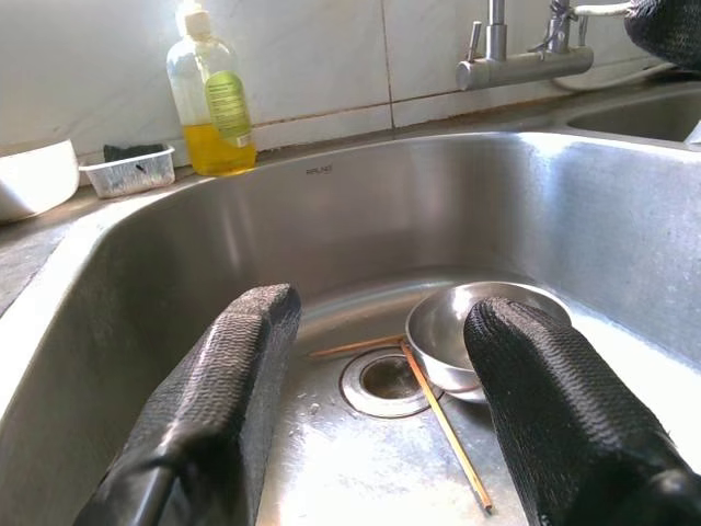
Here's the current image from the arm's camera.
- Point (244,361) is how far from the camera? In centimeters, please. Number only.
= 6.6
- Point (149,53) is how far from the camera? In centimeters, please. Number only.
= 44.2
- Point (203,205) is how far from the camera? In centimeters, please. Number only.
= 43.1
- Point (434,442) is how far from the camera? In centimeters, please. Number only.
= 36.8
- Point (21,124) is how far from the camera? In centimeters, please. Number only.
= 43.1
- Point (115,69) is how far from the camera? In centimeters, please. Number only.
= 43.8
